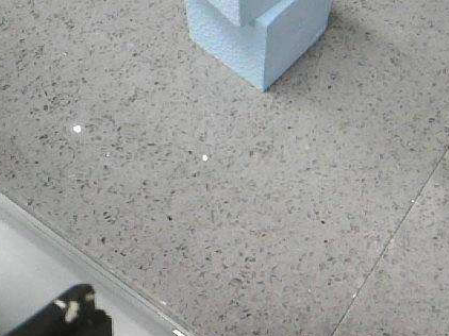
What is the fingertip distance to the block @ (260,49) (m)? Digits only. 0.189
